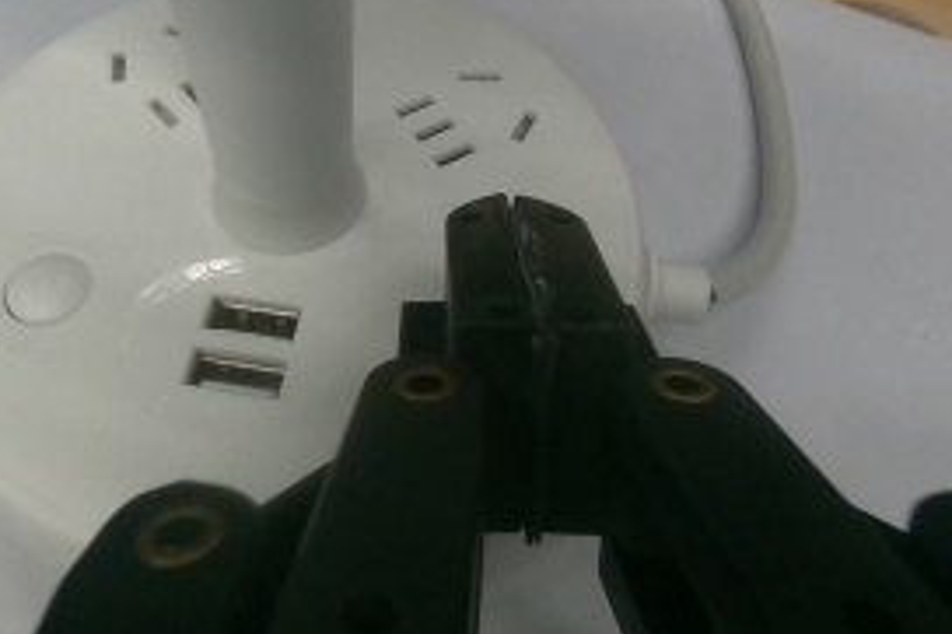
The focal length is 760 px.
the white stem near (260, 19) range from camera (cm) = 8
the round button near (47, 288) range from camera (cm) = 11
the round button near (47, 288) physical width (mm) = 12
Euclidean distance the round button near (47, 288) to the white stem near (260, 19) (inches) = 2
